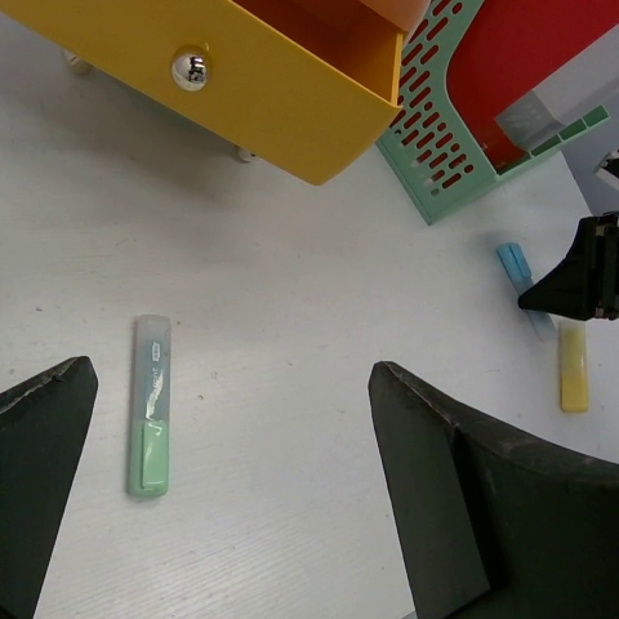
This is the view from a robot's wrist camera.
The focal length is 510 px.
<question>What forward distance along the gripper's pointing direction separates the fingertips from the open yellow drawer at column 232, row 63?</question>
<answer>0.192 m</answer>
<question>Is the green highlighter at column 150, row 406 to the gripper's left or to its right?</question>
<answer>left</answer>
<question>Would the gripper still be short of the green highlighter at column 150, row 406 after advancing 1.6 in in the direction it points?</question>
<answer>yes</answer>
